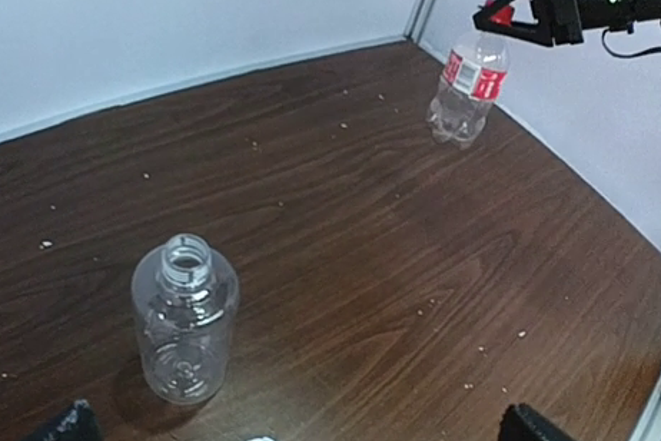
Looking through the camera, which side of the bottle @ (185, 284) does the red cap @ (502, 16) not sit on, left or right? left
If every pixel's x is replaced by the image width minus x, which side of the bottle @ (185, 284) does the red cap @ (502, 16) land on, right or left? left
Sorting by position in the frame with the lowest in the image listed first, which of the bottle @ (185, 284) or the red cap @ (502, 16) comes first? the bottle
